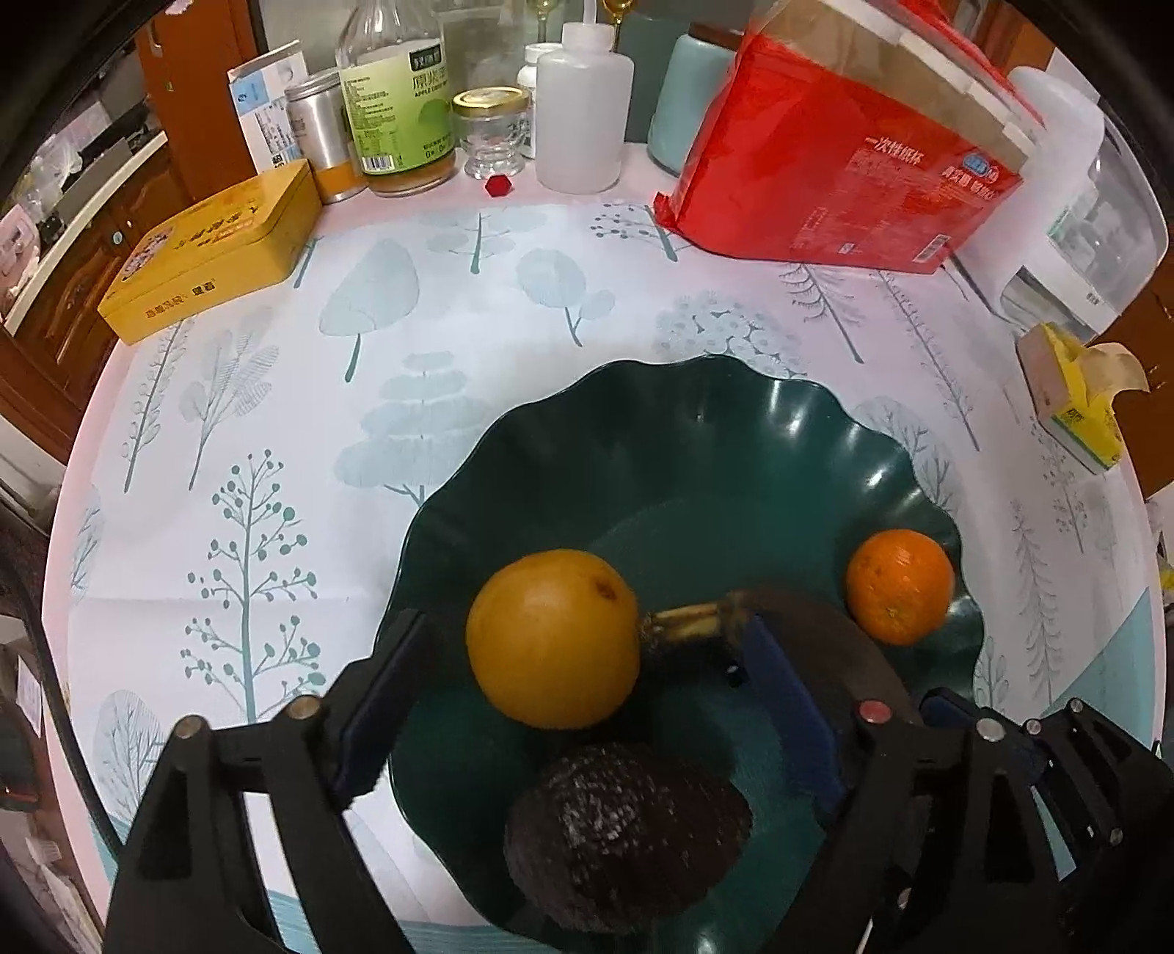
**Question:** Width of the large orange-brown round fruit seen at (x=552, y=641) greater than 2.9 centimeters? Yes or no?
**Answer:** Yes

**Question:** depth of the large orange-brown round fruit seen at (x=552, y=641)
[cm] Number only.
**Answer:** 10.7

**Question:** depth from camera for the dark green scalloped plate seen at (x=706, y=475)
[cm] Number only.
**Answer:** 17.4

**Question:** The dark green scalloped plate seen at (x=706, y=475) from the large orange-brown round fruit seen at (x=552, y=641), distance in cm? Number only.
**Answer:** 9.8

